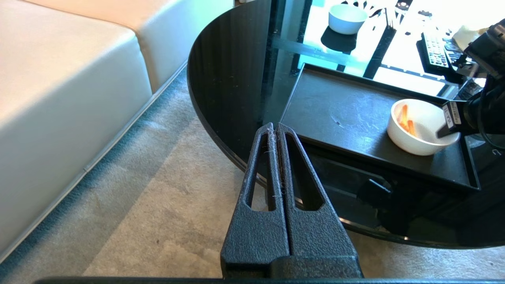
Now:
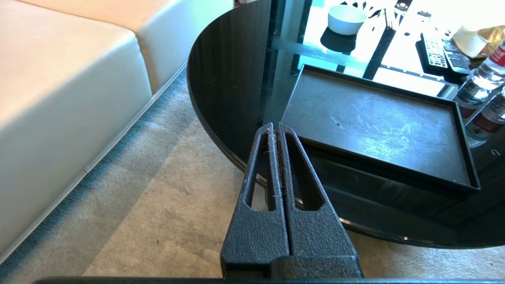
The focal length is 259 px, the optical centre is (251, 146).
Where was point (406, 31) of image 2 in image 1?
[406, 30]
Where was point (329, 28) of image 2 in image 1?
[329, 27]
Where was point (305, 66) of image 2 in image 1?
[306, 65]
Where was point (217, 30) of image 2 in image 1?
[217, 30]
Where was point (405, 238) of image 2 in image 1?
[406, 238]
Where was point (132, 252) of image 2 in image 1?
[132, 252]
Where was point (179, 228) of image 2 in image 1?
[179, 227]
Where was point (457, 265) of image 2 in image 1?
[457, 265]
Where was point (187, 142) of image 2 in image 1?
[187, 141]
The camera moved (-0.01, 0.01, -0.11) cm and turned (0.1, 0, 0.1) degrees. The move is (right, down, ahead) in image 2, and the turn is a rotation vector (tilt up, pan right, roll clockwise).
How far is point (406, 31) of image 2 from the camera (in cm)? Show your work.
Same point in image 1: (406, 30)
Lens distortion: small
With the camera's turn undone = (406, 30) rotated by (-0.1, 0, -0.1) degrees = (406, 30)
Disparity in y = 30 - 31 = -1 px, too small to triangulate
Depth by eye: about 83.4 cm
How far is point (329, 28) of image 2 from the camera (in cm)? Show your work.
Same point in image 1: (329, 27)
Lens distortion: small
With the camera's turn undone = (329, 27) rotated by (-0.1, 0, -0.1) degrees = (329, 27)
Disparity in y = 27 - 28 = -1 px, too small to triangulate
Depth by eye: about 81.5 cm
